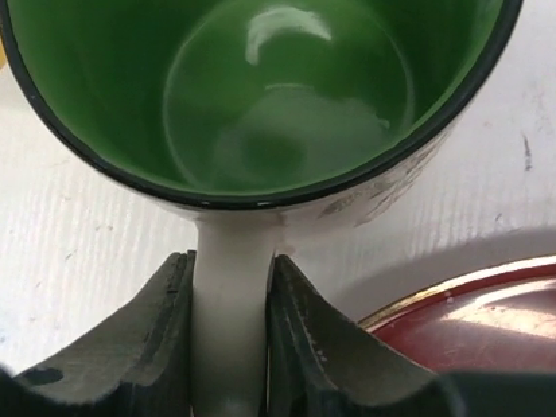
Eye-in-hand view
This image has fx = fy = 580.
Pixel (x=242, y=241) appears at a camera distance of 0.123 m.
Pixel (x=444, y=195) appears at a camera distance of 0.216 m.
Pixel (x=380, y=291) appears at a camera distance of 0.221 m.
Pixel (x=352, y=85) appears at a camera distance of 0.188 m.
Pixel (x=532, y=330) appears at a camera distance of 0.206 m.
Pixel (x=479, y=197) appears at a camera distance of 0.214 m.
